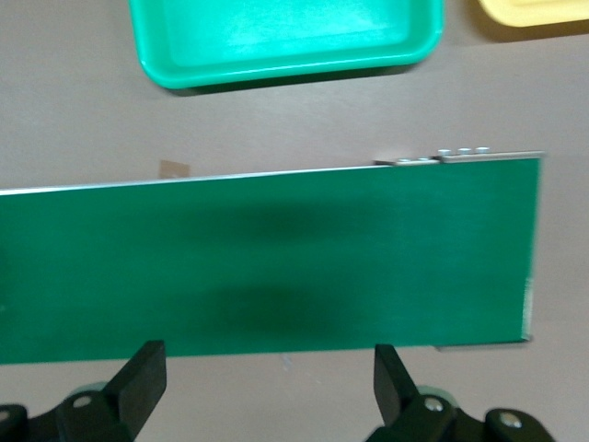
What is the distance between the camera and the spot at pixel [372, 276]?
11.1 in.

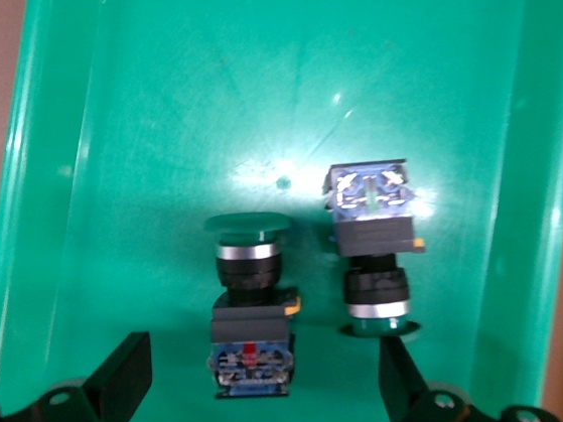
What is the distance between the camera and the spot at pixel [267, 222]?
6.9 in.

